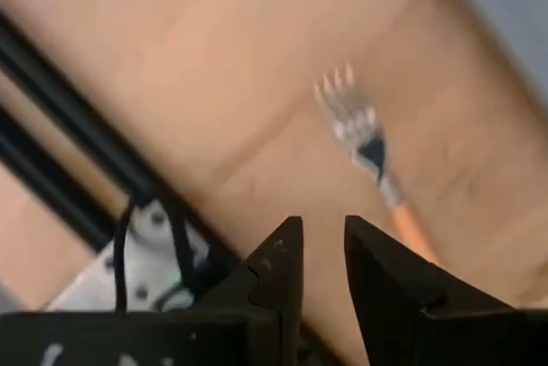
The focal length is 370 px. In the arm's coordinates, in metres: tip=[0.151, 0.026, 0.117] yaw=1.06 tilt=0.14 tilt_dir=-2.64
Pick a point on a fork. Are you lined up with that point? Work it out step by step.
Fork: at (365, 141)
Going straight down, the gripper lands at: (336, 138)
Gap right in the image ≈ 0.019 m
Gap up in the image ≈ -0.002 m
Image right, in the arm's axes = (cos(yaw), sin(yaw)) = (cos(1.06), sin(1.06)) = (0.489, 0.872)
Image up, in the arm's axes = (-sin(yaw), cos(yaw)) = (-0.872, 0.489)
Move = gap right * image right + gap up * image up = 0.019 * (0.489, 0.872) + (-0.002) * (-0.872, 0.489) = (0.011, 0.016) m
New position = tip + move = (0.151, 0.026) + (0.011, 0.016) = (0.162, 0.042) m
Distance to move = sqrt(0.011^2 + 0.016^2) = 0.019 m
Lined up (within 0.02 m)? 0.019 < 0.02, so yes
